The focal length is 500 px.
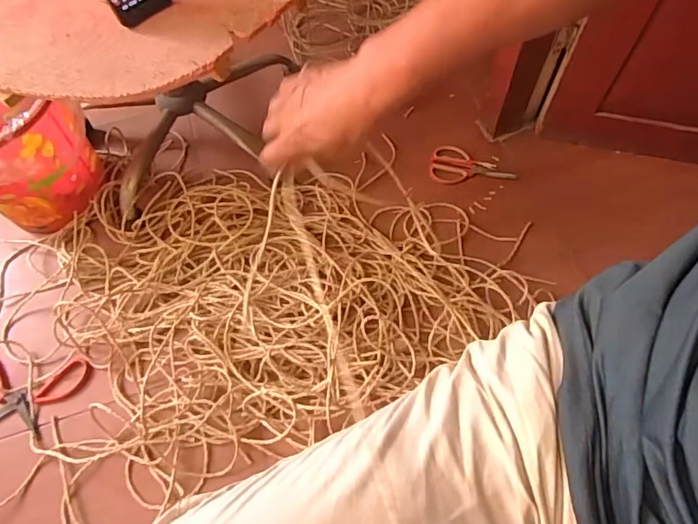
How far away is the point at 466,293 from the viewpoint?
2.696 ft

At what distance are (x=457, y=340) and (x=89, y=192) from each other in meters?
0.702

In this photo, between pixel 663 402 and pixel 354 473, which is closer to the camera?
pixel 663 402

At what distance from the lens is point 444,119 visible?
1019 millimetres

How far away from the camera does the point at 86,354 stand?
823mm

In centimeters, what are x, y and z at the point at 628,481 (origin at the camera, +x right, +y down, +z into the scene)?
(16.2, 12.5, 29.7)

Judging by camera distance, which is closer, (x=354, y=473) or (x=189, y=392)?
(x=354, y=473)

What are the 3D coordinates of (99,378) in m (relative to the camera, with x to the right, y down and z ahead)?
(-0.398, 0.184, 0.822)

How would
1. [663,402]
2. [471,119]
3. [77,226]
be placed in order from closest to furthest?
[663,402] < [77,226] < [471,119]

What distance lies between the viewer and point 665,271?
35.5 centimetres

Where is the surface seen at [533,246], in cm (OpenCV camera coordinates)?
(33.3, -3.0, 90.1)

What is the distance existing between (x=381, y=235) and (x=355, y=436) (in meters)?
0.580

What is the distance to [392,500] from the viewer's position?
28.4 centimetres

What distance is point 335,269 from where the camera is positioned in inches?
33.62

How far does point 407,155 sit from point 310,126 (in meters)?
0.562

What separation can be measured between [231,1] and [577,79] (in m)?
0.619

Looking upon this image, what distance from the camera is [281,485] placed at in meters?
0.325

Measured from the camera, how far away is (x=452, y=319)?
2.666 ft

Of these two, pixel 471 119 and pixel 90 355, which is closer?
pixel 90 355

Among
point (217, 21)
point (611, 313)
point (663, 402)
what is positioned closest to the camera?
point (663, 402)

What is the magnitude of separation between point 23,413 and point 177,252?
332 millimetres

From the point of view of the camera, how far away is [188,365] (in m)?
0.806

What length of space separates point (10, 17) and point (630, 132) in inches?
40.40
